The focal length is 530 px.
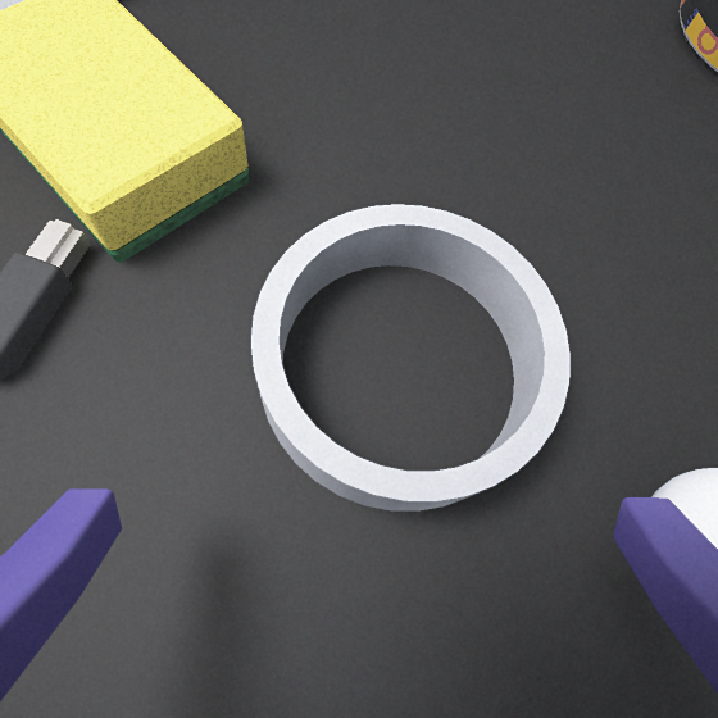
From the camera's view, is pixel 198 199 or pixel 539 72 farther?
pixel 539 72

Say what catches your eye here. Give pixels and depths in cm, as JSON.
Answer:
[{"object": "sponge", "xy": [114, 121], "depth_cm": 16.2}, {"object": "plug", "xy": [36, 290], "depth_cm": 15.7}]

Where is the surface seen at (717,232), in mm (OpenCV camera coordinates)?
(139, -49, 205)

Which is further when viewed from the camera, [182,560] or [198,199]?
[198,199]

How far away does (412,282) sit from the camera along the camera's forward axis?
0.604 ft

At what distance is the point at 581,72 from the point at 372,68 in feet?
0.304

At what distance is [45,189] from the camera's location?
18.4cm

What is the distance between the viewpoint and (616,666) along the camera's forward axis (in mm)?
145

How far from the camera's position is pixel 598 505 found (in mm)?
161

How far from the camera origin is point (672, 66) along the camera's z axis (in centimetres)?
23.9

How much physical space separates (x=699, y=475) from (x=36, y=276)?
0.641ft

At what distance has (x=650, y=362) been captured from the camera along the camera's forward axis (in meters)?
0.181

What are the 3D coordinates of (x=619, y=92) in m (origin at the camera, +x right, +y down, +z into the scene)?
(0.113, -0.115, 0.229)

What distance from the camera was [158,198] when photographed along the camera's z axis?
0.165 m

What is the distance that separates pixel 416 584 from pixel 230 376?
0.270 ft

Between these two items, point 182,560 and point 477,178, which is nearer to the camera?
point 182,560

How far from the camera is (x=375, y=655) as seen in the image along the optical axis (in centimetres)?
14.0

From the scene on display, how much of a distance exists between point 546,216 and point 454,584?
0.446 ft
